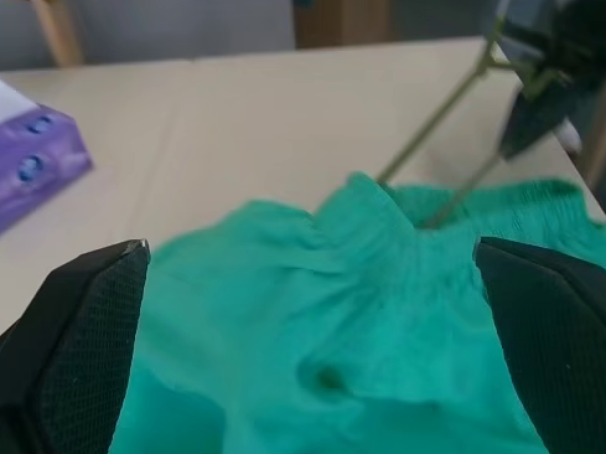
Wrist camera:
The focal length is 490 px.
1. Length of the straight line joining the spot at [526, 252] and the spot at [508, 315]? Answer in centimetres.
1.2 cm
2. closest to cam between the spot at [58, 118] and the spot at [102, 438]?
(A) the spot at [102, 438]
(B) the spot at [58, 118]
(A) the spot at [102, 438]
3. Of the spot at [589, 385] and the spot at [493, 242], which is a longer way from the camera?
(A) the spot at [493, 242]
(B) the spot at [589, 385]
(A) the spot at [493, 242]
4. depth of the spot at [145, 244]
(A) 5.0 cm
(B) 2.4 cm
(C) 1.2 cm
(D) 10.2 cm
(D) 10.2 cm
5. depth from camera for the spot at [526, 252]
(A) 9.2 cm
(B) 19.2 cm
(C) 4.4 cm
(A) 9.2 cm
